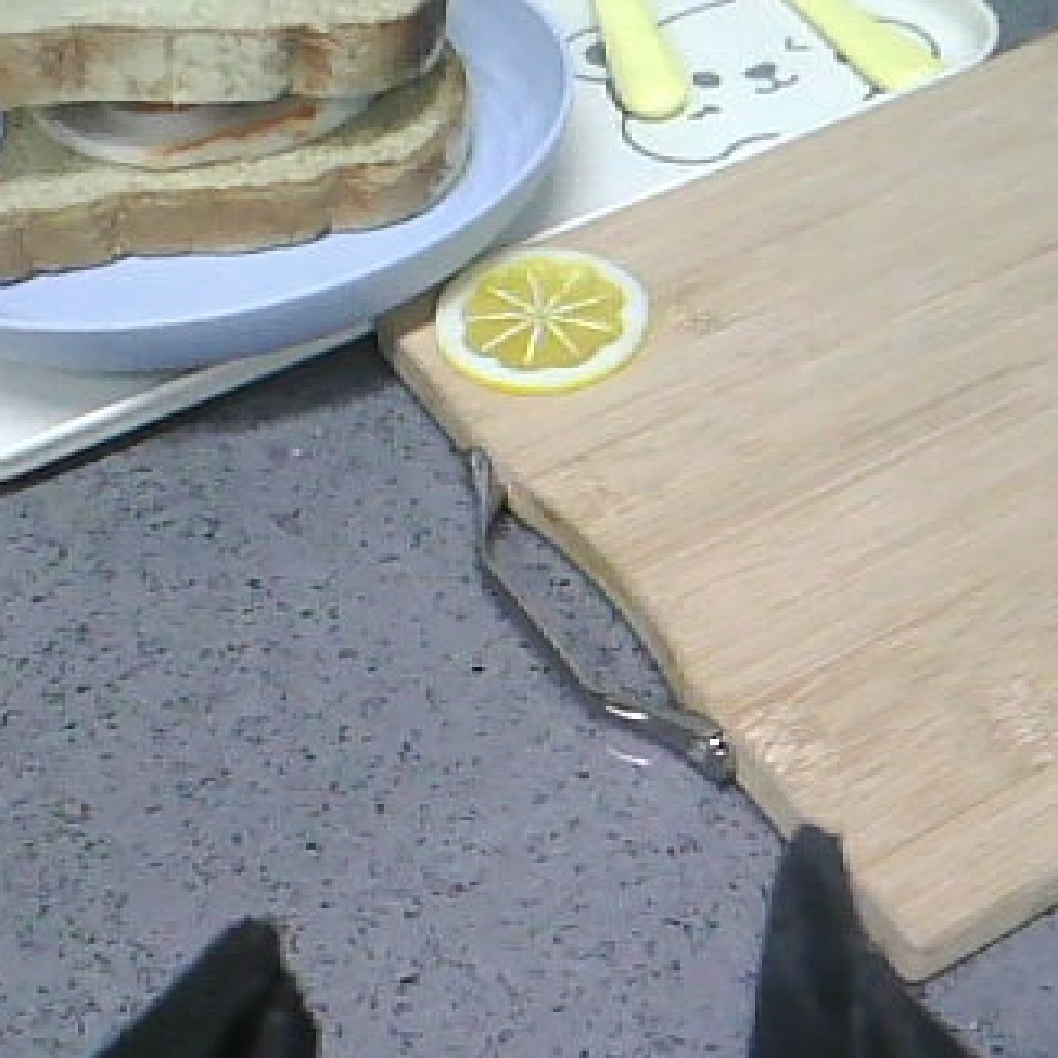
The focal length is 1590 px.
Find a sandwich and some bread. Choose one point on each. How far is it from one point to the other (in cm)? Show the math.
Sandwich: at (187, 109), depth ≈ 44.8 cm
Bread: at (56, 213), depth ≈ 45.0 cm
Difference across the image ≈ 4.7 cm
Depth difference = 45.0 - 44.8 = 0.2 cm
Total distance = √(difference across the image² + depth difference²) = √(4.7² + 0.2²) = 4.7 cm
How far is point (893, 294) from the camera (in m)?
0.43
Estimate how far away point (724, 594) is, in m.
0.36
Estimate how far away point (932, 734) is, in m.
0.34
